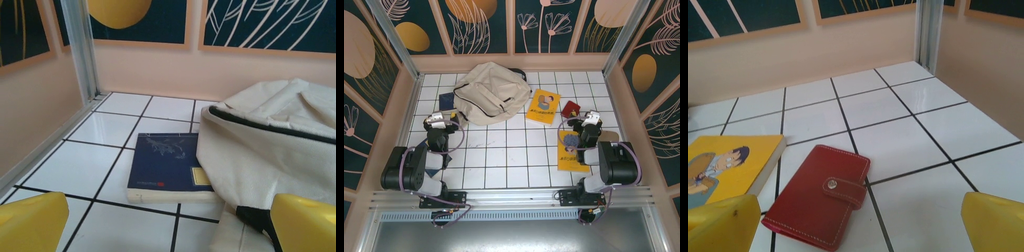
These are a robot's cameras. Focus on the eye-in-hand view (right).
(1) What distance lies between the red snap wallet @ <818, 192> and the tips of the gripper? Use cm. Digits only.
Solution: 12
